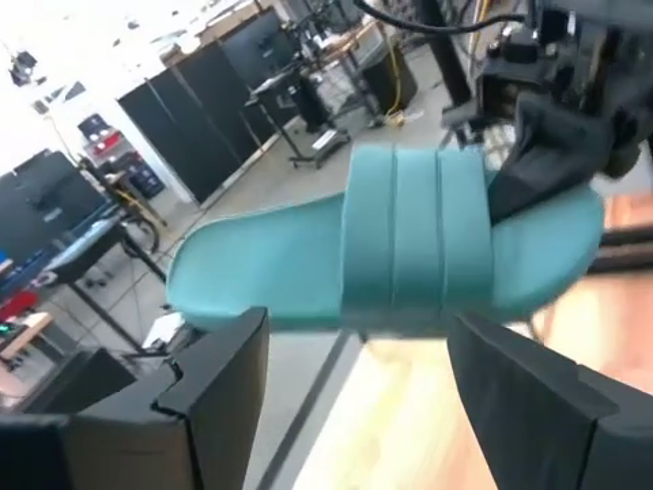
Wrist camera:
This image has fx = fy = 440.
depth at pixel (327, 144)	4.52m
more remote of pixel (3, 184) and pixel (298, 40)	pixel (298, 40)
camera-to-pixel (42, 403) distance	2.09m
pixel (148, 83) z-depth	5.11m
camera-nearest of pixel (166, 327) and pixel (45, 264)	pixel (45, 264)
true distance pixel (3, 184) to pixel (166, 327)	1.33m
